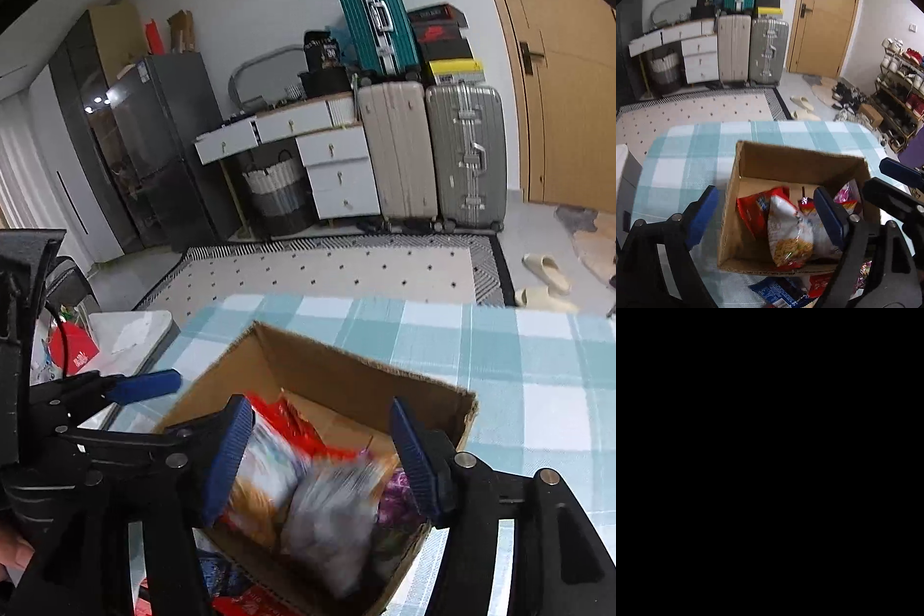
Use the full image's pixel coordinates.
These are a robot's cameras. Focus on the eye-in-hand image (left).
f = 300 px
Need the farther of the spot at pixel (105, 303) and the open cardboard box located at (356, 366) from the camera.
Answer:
the spot at pixel (105, 303)
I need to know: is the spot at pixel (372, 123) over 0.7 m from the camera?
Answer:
yes
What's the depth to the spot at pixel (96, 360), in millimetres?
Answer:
approx. 740 mm
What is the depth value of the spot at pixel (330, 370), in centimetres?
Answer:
approx. 25.4 cm
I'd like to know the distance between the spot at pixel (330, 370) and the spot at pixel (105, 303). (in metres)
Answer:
approx. 2.607 m
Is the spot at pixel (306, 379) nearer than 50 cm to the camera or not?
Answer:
yes
